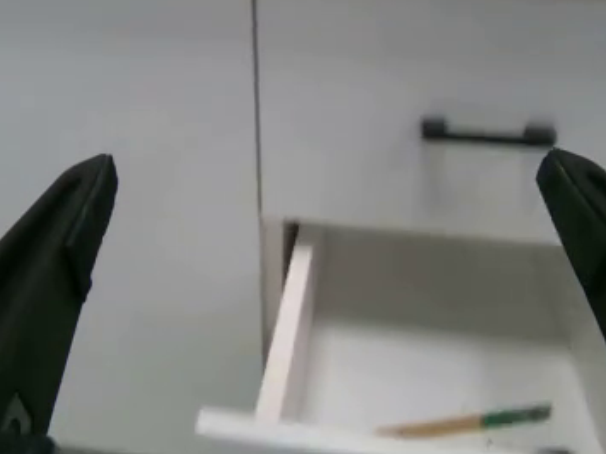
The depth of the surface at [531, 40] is 396 millimetres.
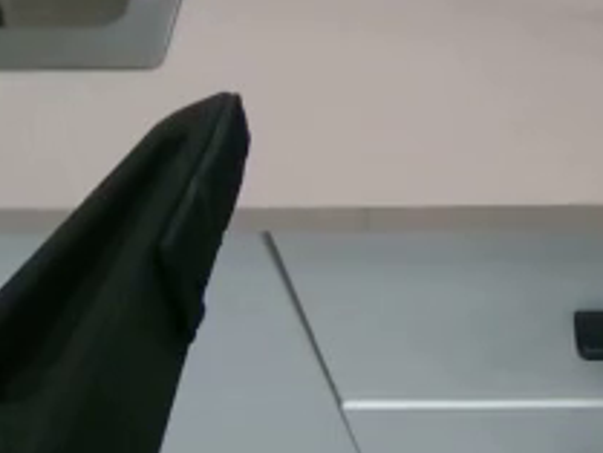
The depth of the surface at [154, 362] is 107 millimetres.
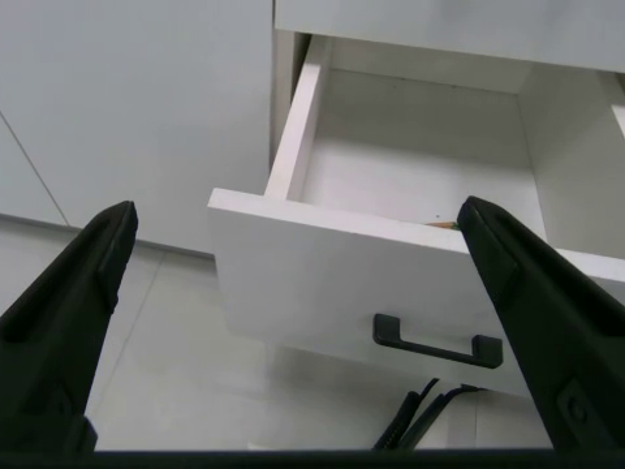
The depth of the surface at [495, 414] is 742 millimetres.
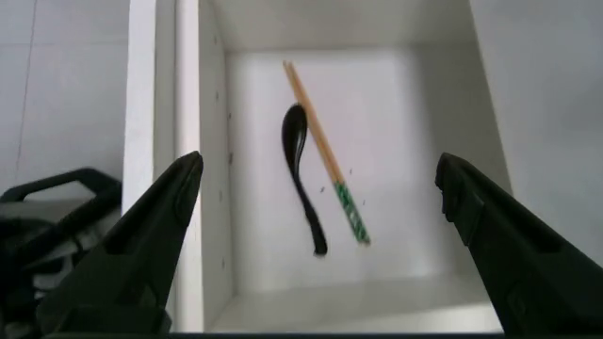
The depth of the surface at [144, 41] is 195 millimetres.
